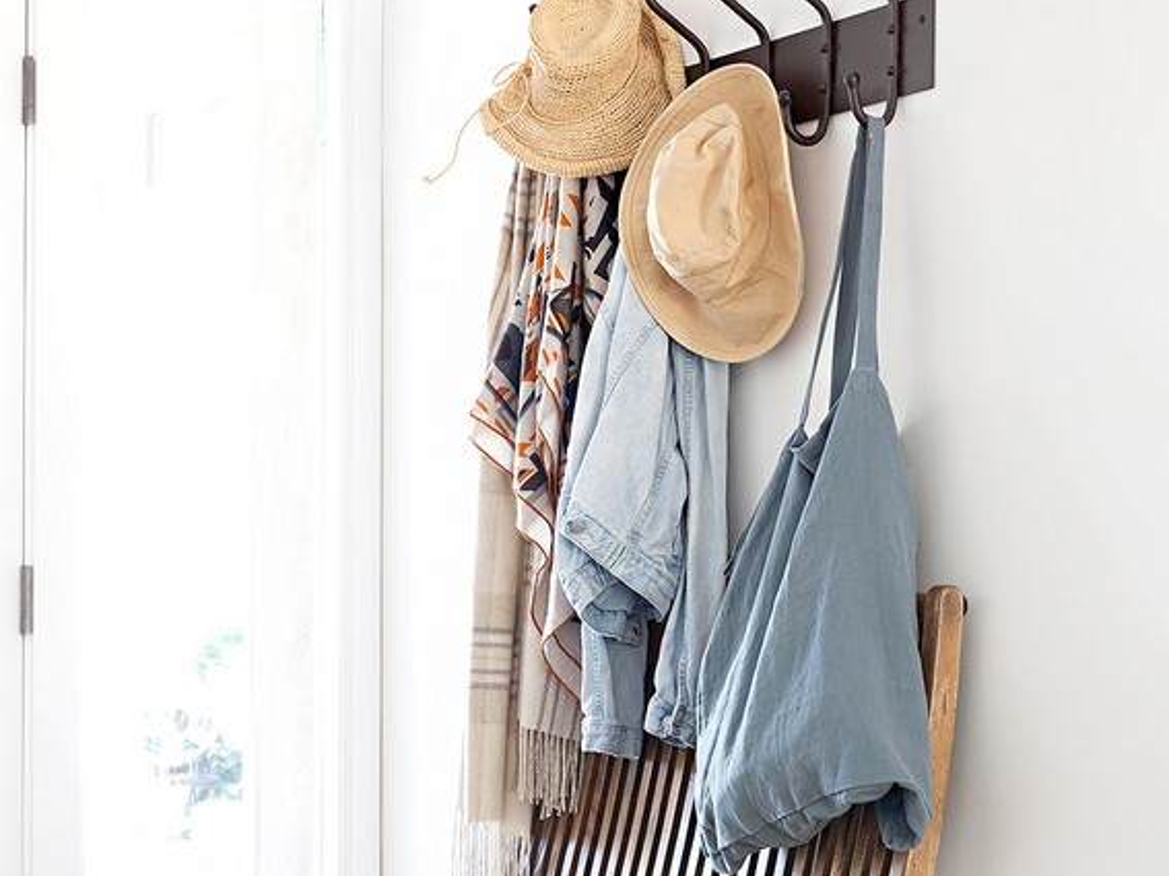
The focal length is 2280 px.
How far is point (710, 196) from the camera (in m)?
2.842
